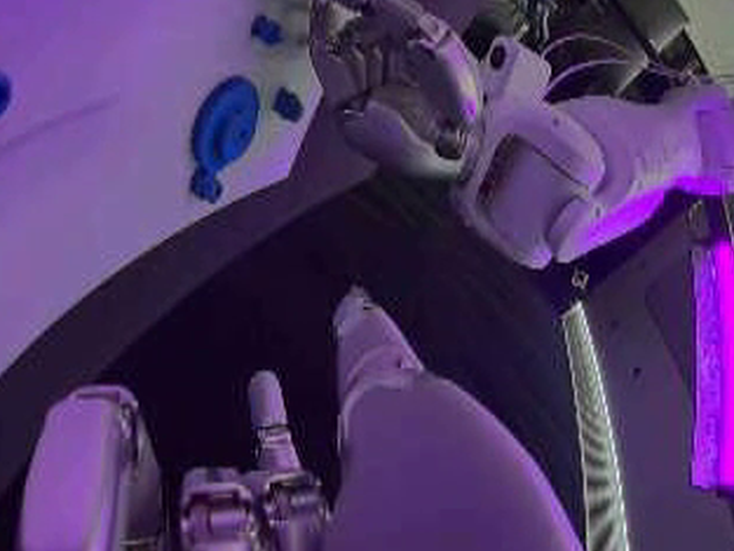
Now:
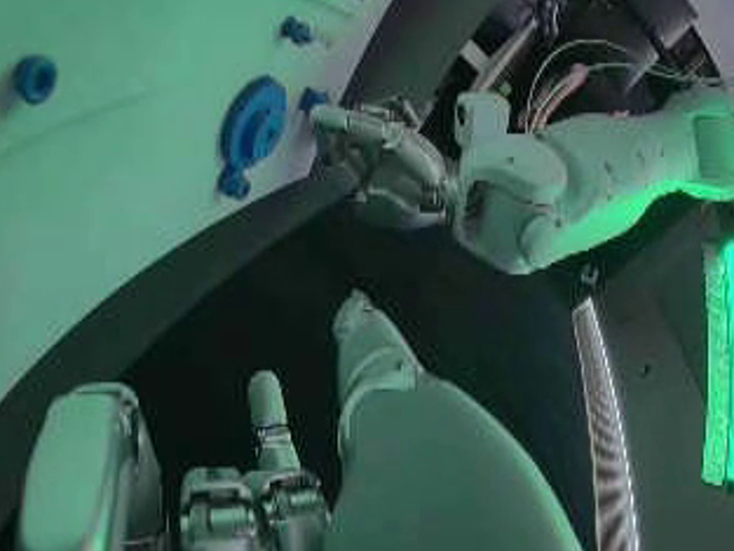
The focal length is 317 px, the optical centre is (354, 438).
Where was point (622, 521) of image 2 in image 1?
[613, 530]
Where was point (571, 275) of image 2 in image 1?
[563, 278]
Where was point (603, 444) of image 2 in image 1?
[594, 452]
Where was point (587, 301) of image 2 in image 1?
[577, 305]
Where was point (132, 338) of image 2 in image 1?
[108, 342]
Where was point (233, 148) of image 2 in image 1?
[204, 150]
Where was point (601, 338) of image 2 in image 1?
[591, 343]
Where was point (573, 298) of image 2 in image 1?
[563, 302]
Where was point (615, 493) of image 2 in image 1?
[605, 502]
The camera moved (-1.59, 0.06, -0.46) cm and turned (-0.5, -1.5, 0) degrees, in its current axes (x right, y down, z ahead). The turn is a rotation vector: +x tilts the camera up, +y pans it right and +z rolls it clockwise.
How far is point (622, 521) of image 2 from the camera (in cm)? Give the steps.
Match in image 1: (613, 530)
Lens distortion: too large to triangulate
Depth ≈ 122.6 cm
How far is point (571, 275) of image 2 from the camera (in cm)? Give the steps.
Match in image 1: (563, 278)
Lens distortion: too large to triangulate
Depth ≈ 246.3 cm
